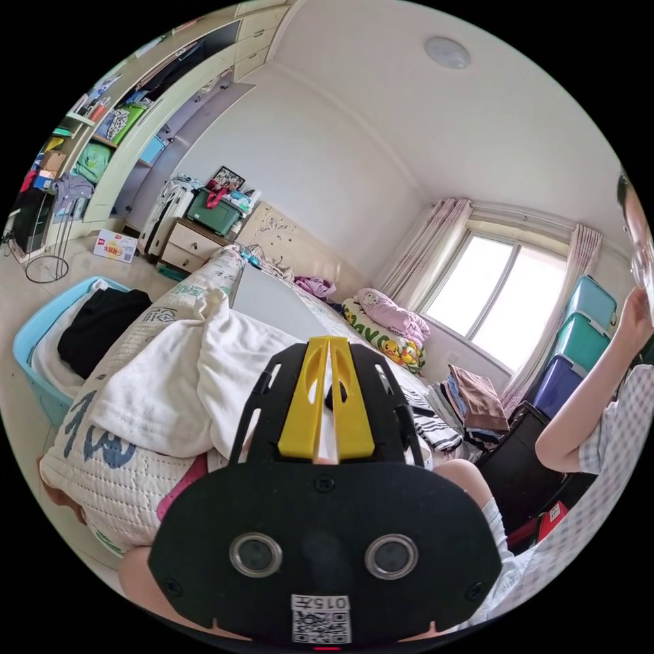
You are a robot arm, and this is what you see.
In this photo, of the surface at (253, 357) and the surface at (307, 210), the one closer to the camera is the surface at (253, 357).
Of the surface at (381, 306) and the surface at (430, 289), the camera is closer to the surface at (381, 306).
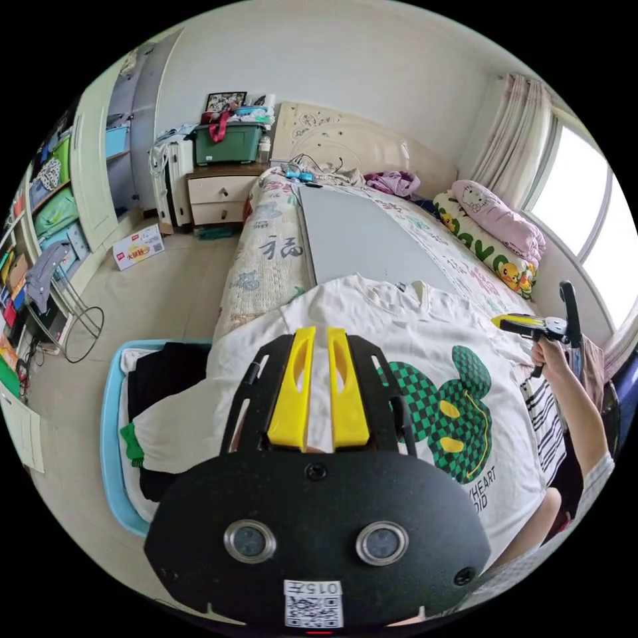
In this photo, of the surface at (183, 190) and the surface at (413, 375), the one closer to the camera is the surface at (413, 375).
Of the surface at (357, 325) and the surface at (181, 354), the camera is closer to the surface at (357, 325).
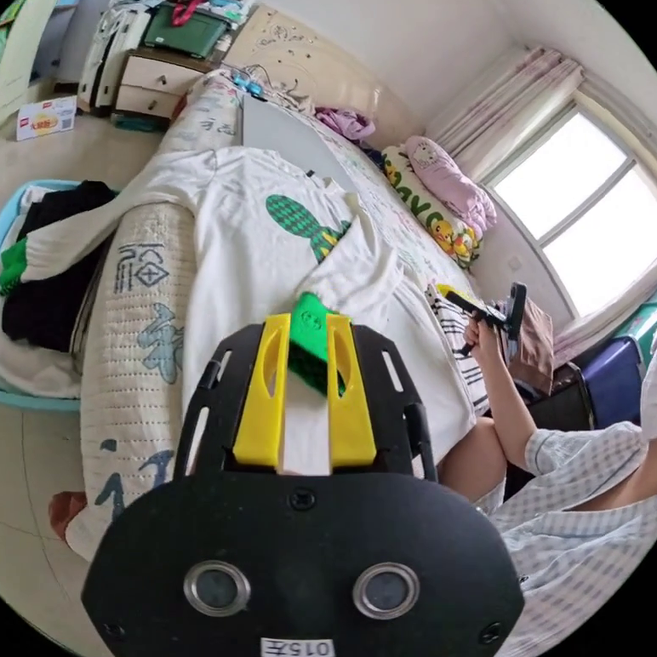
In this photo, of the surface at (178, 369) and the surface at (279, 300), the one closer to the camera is the surface at (178, 369).
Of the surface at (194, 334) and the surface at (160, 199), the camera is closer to the surface at (194, 334).
